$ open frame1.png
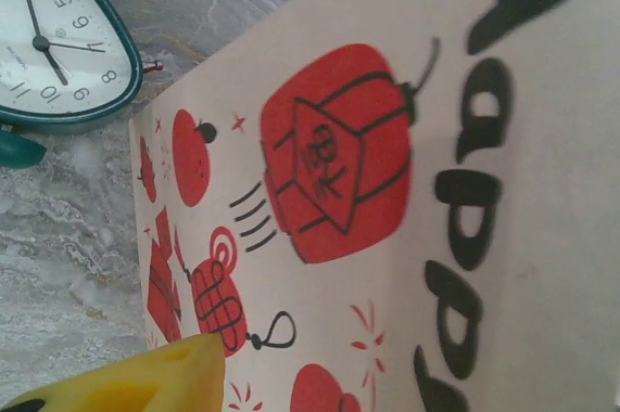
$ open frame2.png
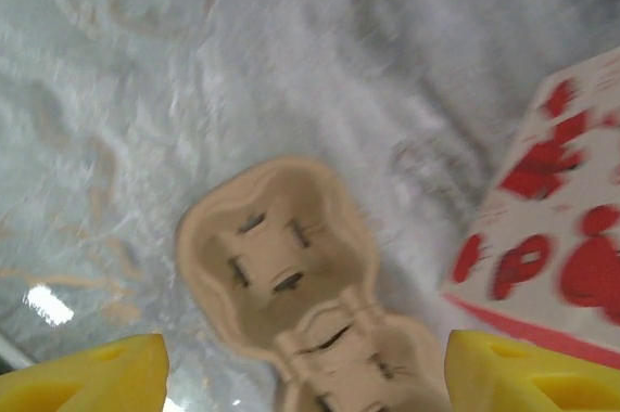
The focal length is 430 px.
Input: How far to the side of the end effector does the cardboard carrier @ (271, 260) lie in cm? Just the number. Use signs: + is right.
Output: -2.1
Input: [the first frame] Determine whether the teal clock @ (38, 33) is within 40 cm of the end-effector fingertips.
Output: Yes
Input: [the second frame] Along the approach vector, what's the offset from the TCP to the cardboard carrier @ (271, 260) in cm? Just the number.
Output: 16.7
